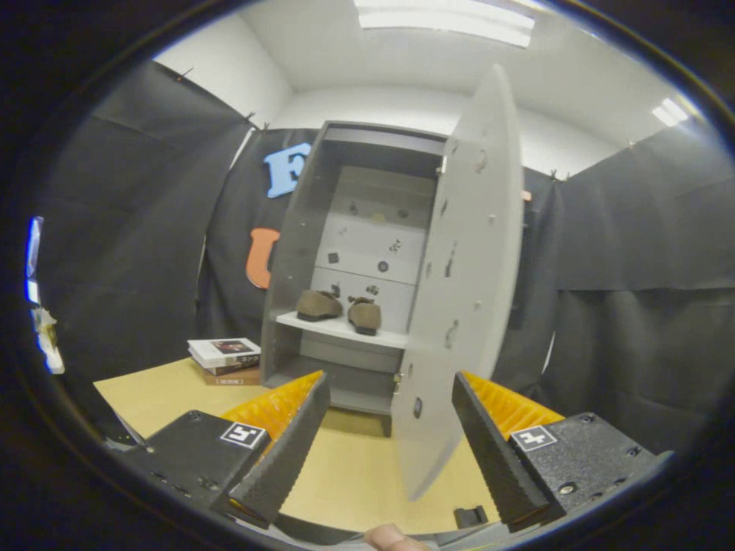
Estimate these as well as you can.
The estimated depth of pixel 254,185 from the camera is 111.5 cm.
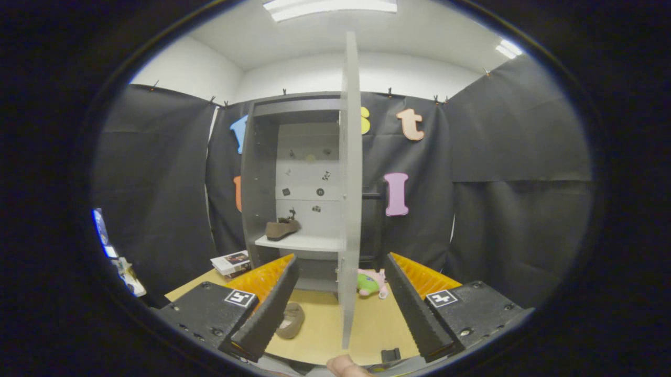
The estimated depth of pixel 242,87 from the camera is 141.2 cm.
